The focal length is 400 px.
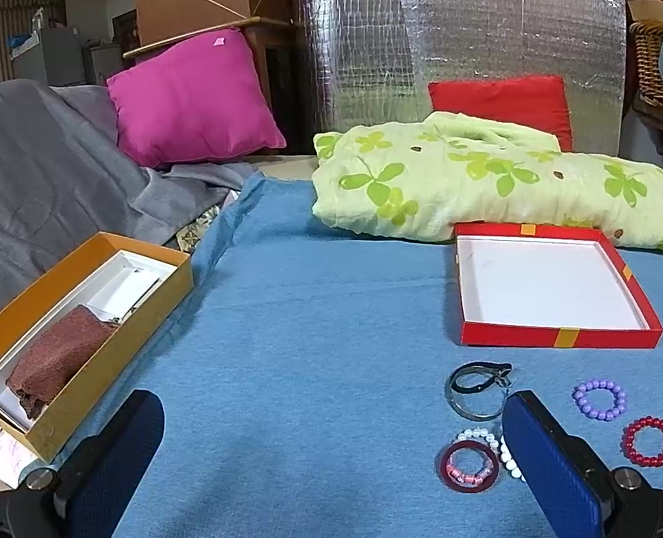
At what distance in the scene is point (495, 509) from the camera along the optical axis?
260 mm

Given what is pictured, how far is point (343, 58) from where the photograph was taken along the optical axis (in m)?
1.090

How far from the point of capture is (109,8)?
346.0 centimetres

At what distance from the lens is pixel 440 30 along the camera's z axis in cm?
98.1

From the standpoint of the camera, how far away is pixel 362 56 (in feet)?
3.533

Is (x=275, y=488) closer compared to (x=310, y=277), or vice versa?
(x=275, y=488)

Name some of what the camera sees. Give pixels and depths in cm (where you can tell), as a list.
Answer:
- red bead bracelet (649, 441)
- dark metal bangle (480, 387)
- dark red bangle (469, 468)
- orange box (71, 347): 40.8 cm
- white floor (549, 286): 49.3 cm
- purple bead bracelet (599, 399)

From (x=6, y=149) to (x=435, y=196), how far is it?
78.0 centimetres

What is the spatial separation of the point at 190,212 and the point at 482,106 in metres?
0.824

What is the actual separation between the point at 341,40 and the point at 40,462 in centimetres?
121.8

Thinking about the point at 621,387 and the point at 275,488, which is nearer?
the point at 275,488

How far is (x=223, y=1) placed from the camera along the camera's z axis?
0.873m

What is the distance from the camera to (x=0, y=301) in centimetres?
43.9

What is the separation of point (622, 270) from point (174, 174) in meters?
0.872

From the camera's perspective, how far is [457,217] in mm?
601

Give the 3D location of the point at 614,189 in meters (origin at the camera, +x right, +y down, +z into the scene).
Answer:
(0.471, -0.135, 0.533)

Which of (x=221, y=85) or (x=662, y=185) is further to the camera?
(x=221, y=85)

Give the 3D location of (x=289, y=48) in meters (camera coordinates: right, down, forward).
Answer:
(-0.129, -0.690, 1.104)
